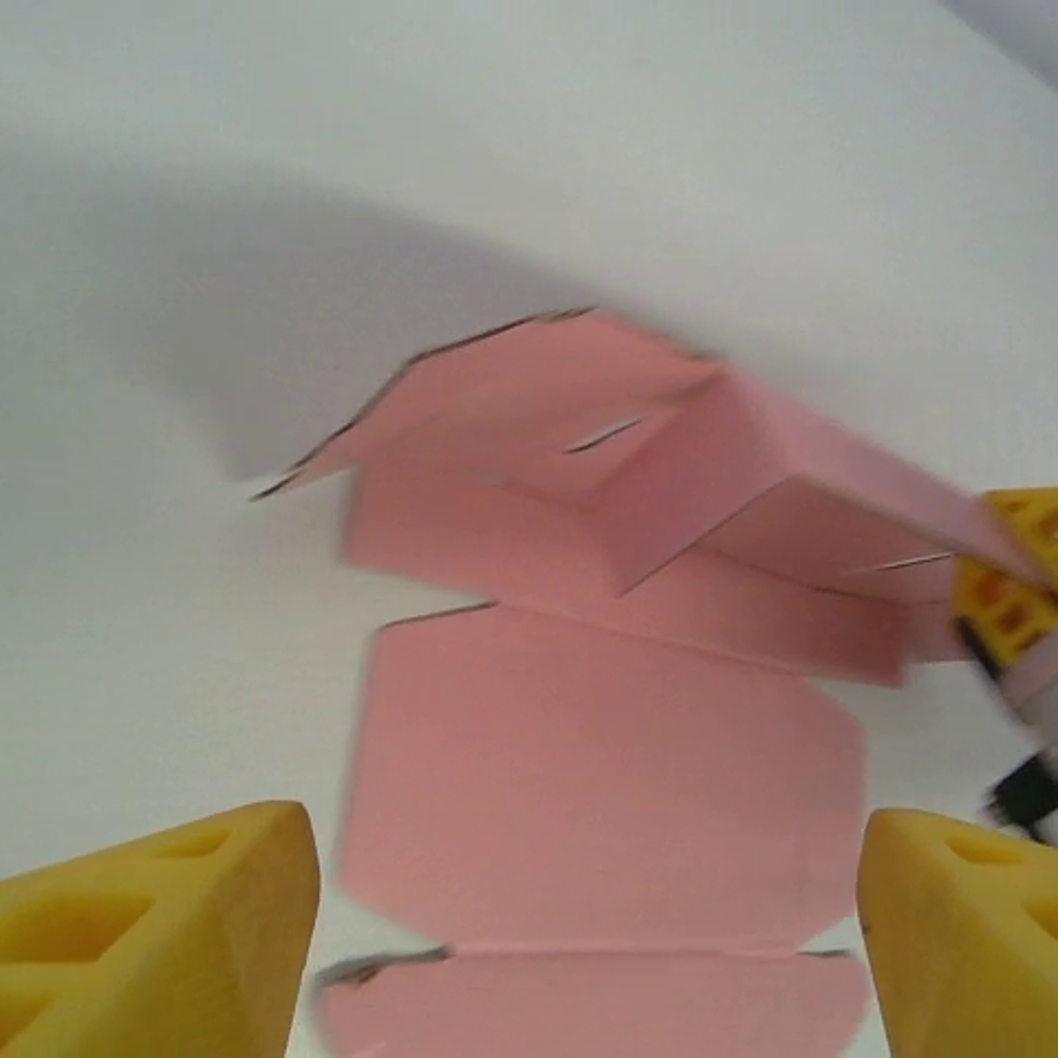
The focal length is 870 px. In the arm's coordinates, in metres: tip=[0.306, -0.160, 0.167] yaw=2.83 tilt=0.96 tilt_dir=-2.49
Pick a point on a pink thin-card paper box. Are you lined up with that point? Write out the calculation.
Pink thin-card paper box: pixel (598, 772)
Going straight down, the gripper lands at: (207, 810)
Error right in the image ≈ 0.119 m
Error up in the image ≈ 0.010 m
Image right, in the arm's axes = (cos(yaw), sin(yaw)) = (cos(2.83), sin(2.83)) = (-0.952, 0.307)
Image up, in the arm's axes = (-sin(yaw), cos(yaw)) = (-0.307, -0.952)
Move = error right × image right + error up × image up = 0.119 × (-0.952, 0.307) + 0.010 × (-0.307, -0.952) = (-0.116, 0.027) m
Goal = tip + move = (0.306, -0.160) + (-0.116, 0.027) = (0.190, -0.133) m
Distance to move = √((-0.116)² + 0.027²) = 0.119 m
Lined up (within 0.02 m)? 0.119 ≥ 0.02, so no
